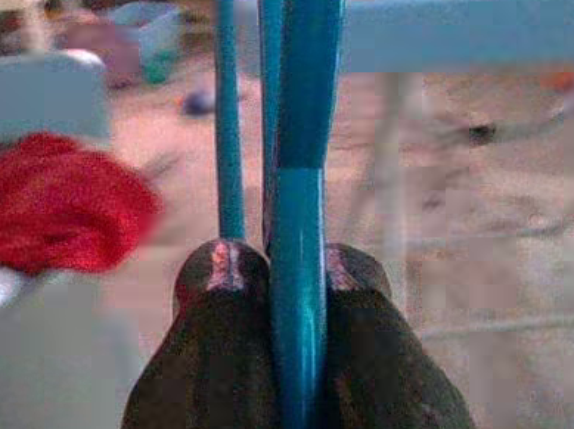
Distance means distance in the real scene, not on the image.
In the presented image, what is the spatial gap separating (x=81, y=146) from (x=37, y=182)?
0.169 feet

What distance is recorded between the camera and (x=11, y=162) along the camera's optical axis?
0.460 meters

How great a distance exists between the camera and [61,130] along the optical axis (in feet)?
1.937

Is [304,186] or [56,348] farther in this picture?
[56,348]

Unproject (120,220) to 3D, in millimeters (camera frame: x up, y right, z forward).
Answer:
(-4, -119, 421)

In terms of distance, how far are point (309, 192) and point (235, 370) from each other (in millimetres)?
23

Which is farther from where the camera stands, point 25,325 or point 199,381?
point 25,325

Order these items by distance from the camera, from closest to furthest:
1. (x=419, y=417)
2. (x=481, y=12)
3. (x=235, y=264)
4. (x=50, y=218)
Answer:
(x=419, y=417), (x=235, y=264), (x=481, y=12), (x=50, y=218)

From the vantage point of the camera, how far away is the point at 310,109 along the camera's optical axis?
0.071 m

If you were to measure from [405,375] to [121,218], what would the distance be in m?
0.383

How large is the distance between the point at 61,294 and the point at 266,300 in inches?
14.68

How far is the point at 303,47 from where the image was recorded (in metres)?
0.069

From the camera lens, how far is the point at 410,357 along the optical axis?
67 millimetres

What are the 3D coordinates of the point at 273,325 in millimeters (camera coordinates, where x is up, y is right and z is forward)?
(-13, -2, 69)

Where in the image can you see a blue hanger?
(295, 105)

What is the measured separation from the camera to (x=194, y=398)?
2.34 inches

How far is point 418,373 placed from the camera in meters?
0.065

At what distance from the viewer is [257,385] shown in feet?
0.206
